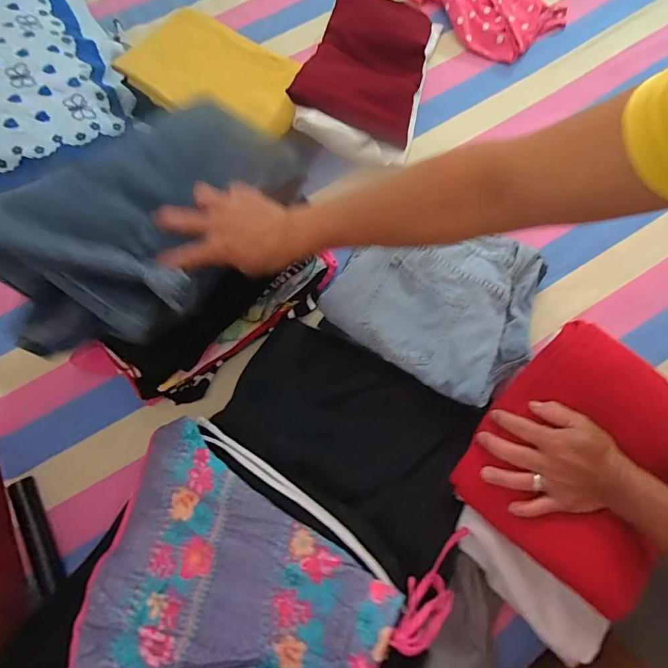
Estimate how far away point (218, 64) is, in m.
0.628
